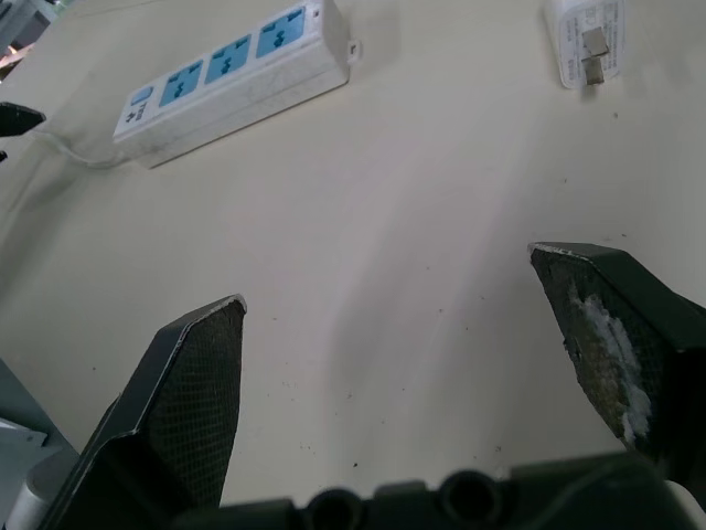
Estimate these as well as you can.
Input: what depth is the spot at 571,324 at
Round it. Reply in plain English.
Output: Close to 3 inches.
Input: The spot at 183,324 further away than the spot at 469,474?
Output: yep
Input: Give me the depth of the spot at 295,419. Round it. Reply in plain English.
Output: Around 6 inches.
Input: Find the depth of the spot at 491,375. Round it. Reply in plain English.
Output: The spot at 491,375 sits about 5 inches away.
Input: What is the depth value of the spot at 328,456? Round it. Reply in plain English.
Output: Roughly 6 inches from the viewpoint.
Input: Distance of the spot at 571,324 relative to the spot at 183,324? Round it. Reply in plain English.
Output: Just about 3 inches.
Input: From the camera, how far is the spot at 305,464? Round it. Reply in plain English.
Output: I'd say 6 inches.
